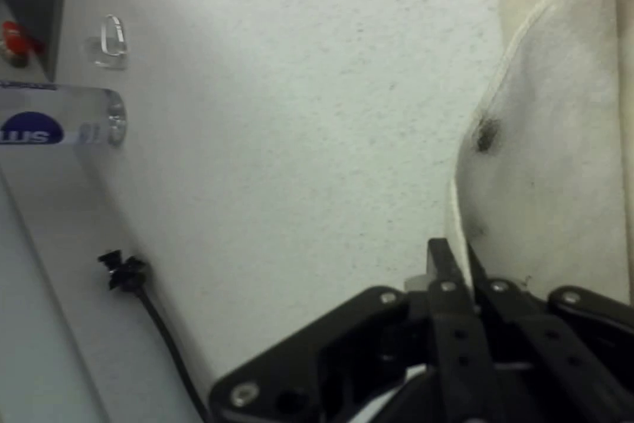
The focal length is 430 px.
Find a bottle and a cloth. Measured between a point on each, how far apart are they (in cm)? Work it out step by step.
Bottle: pixel (41, 113), depth ≈ 50.6 cm
Cloth: pixel (597, 203), depth ≈ 20.9 cm
Gap across the image ≈ 50.3 cm
Depth gap = 50.6 - 20.9 = 29.7 cm
Distance = √(gap across the image² + depth gap²) = √(50.3² + 29.7²) = 58.4 cm
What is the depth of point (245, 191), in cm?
42.8
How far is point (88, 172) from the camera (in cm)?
68.2
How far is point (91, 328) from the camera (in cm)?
52.4
